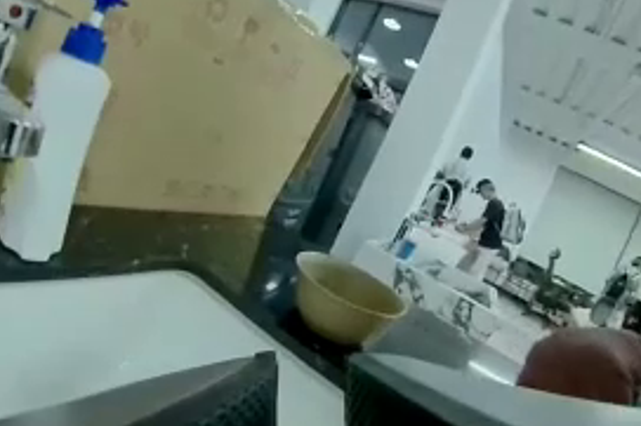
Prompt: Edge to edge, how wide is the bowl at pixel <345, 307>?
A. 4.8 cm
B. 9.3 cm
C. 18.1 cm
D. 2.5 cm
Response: B.

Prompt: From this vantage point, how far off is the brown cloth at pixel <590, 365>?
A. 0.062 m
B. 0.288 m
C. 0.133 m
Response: C.

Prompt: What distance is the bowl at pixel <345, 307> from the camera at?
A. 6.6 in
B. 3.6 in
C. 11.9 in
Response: C.

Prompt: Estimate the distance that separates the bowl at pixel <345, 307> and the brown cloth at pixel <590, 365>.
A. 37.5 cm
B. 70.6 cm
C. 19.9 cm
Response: C.

